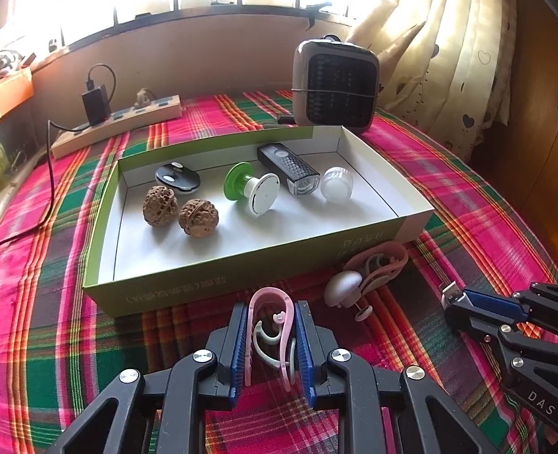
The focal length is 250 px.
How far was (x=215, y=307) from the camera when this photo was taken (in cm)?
13.6

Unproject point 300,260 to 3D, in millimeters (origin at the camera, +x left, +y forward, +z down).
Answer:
(-13, 141, 19)

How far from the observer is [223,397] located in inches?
2.38

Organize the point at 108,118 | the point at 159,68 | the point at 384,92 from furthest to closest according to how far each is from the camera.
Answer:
the point at 384,92
the point at 159,68
the point at 108,118

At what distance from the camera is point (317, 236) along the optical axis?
0.428ft

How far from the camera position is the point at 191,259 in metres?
0.158

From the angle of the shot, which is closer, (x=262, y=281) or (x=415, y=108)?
(x=262, y=281)

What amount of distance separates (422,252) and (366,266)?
0.070 metres

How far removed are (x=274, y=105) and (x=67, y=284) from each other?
0.420m

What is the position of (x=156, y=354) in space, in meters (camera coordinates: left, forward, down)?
(0.068, 0.111, 0.070)

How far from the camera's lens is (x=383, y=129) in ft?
1.238

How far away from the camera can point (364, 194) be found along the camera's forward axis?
221 millimetres

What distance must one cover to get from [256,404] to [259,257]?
0.077m

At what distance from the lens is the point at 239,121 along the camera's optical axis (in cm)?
34.4

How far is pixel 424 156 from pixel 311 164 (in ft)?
0.668

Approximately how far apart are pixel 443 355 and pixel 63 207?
14.57 inches

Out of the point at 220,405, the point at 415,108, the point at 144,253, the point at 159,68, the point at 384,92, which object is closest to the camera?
the point at 220,405

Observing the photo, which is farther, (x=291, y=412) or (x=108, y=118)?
(x=108, y=118)

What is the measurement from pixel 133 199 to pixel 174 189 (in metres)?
0.053

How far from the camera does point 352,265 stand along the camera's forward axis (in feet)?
0.488

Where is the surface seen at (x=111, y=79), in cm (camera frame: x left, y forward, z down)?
(36.0, 37.4, -33.5)

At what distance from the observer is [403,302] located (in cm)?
14.5

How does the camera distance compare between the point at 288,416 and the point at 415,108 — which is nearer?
the point at 288,416
